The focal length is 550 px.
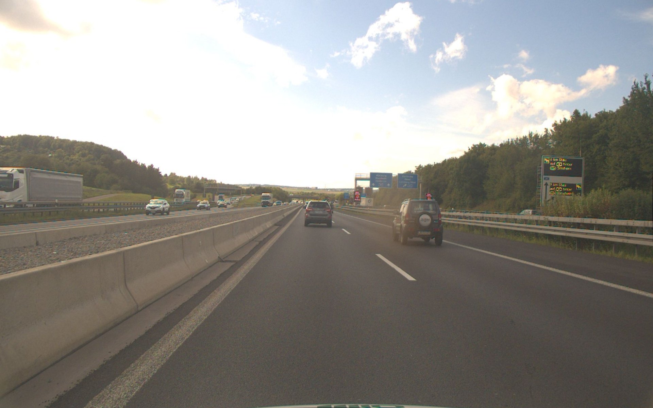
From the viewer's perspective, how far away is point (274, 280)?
434 inches

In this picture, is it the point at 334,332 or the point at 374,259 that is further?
the point at 374,259

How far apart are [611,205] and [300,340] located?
17799mm

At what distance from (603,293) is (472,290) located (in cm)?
225

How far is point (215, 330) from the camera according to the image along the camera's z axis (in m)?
6.68

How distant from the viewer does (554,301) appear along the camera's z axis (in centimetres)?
902

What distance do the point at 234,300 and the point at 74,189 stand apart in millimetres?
59755

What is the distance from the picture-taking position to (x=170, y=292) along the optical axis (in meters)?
9.31

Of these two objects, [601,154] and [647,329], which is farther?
[601,154]

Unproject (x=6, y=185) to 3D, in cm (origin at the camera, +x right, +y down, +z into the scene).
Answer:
(-2999, -134, 5061)

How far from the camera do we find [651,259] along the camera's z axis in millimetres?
17036

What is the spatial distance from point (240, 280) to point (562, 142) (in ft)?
229

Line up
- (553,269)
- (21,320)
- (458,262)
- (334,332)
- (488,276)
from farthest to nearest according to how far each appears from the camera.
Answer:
(458,262), (553,269), (488,276), (334,332), (21,320)

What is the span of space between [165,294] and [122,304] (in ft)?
5.76

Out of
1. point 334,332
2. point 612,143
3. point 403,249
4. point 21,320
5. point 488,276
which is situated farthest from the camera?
point 612,143

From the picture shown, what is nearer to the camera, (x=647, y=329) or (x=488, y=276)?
(x=647, y=329)

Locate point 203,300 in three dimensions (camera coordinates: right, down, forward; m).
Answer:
(-2.07, 1.54, 8.88)

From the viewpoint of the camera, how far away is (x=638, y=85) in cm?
5615

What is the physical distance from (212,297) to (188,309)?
1.08 meters

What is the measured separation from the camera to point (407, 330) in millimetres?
6862

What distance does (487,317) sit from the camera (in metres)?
7.54

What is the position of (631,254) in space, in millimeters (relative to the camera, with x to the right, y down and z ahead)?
(9778, 1689, 17925)

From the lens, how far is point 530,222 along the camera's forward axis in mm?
27173
